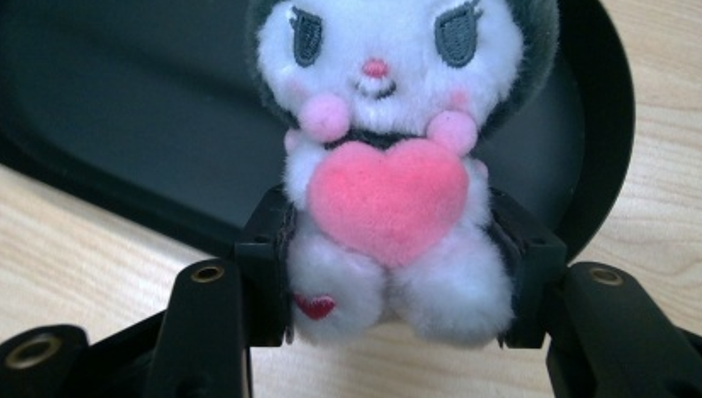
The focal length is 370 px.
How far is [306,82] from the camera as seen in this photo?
7.2 cm

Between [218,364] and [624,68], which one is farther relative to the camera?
[624,68]

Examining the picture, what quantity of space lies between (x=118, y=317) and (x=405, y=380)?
0.126 m

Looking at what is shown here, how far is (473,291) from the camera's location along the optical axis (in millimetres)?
69

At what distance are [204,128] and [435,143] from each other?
0.416 ft

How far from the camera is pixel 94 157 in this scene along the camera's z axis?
0.168 metres

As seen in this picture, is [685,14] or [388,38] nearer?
[388,38]

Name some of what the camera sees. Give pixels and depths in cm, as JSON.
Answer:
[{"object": "tray", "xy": [121, 121], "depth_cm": 16.9}]

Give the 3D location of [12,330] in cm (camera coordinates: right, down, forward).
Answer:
(-15.0, 5.9, 16.5)

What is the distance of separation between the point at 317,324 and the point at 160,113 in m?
0.138

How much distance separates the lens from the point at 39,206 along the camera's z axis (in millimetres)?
171

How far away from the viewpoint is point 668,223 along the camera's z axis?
0.148 m

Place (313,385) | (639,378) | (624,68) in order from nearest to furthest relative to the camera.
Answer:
1. (639,378)
2. (624,68)
3. (313,385)

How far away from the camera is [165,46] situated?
0.557ft

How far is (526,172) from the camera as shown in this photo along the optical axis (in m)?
0.152

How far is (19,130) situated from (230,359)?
0.195m

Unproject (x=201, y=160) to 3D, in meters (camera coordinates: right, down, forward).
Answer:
(-0.066, -0.017, 0.164)

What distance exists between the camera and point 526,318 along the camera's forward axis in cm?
7.6
